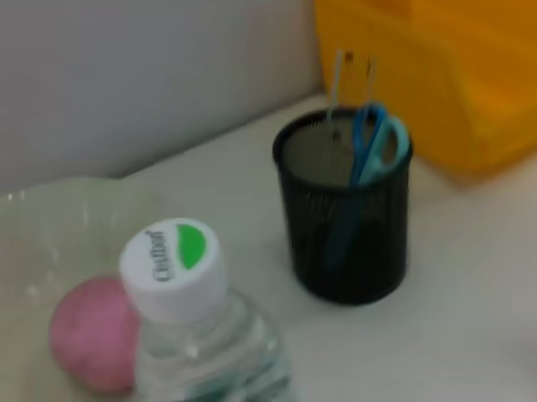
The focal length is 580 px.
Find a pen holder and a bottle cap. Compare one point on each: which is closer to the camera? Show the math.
Pen holder: pixel (351, 220), depth ≈ 33.3 cm
Bottle cap: pixel (174, 269), depth ≈ 18.6 cm
Comparison: 18.6 < 33.3
Closer to the camera: bottle cap
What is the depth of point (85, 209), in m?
0.423
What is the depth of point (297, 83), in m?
0.578
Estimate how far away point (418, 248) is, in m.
0.429
